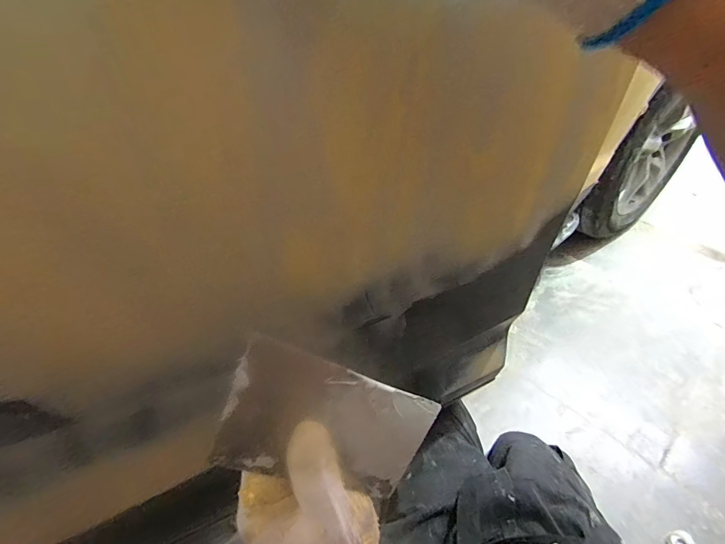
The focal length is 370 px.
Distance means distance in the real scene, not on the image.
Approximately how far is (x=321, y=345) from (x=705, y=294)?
1618 millimetres

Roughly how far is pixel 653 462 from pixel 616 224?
0.835 metres

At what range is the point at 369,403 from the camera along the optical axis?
0.227 m

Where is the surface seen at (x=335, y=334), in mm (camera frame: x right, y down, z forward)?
(-25, 57, 342)

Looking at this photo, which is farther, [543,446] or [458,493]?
[543,446]

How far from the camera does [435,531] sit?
1.783 feet

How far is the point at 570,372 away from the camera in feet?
3.603

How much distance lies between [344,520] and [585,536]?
0.538 metres

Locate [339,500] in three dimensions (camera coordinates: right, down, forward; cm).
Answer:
(-1.3, 13.0, 21.3)

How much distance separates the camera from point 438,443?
654 mm

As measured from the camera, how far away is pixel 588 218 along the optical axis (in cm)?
135.6

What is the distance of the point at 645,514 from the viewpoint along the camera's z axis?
34.00 inches

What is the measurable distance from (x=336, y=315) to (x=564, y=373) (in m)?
1.015

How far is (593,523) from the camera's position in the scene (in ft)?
1.914

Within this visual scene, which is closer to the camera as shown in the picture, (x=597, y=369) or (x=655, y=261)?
(x=597, y=369)

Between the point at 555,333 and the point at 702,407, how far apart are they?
39.8 cm

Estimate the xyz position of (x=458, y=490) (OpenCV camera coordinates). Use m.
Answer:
(0.153, 0.346, 0.594)

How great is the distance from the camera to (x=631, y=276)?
1517 mm

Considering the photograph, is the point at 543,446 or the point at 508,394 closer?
the point at 543,446

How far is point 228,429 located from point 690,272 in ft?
5.686

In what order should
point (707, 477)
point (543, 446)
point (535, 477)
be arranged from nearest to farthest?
point (535, 477)
point (543, 446)
point (707, 477)

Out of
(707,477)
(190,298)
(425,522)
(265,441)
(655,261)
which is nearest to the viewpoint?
(265,441)

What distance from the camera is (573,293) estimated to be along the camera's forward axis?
1347 mm
